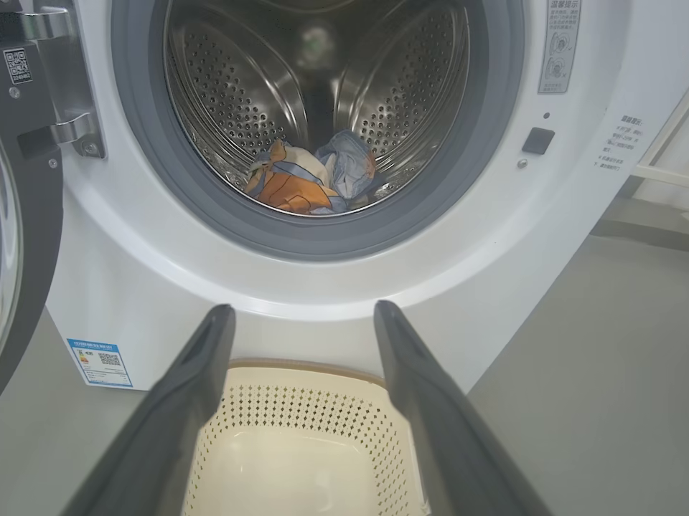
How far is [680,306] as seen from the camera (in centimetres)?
96.5

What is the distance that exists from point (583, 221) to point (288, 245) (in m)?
0.29

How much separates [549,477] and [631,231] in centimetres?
106.7

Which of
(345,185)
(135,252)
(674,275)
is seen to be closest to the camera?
(135,252)

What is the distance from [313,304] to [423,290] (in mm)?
127

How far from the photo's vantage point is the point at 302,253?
14.63 inches

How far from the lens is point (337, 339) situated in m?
0.43

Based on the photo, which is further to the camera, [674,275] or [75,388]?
[674,275]

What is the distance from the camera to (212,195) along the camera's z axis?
331 mm

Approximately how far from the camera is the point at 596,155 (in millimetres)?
305

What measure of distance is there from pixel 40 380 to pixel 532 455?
0.76 m

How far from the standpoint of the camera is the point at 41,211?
229 millimetres

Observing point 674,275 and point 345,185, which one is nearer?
point 345,185

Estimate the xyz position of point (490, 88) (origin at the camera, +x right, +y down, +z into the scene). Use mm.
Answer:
(116, -135, 281)

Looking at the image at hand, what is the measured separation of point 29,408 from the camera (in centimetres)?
44.7

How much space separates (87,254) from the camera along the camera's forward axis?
0.33 metres

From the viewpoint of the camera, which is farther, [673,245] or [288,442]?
[673,245]

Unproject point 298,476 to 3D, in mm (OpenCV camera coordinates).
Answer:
(-62, 300, 473)

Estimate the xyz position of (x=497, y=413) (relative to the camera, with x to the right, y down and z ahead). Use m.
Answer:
(0.252, 0.260, 0.599)

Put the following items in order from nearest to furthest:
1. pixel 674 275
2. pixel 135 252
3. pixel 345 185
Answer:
1. pixel 135 252
2. pixel 345 185
3. pixel 674 275

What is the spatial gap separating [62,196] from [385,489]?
18.78 inches

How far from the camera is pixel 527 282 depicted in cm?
39.6

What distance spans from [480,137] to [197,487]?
0.51 meters
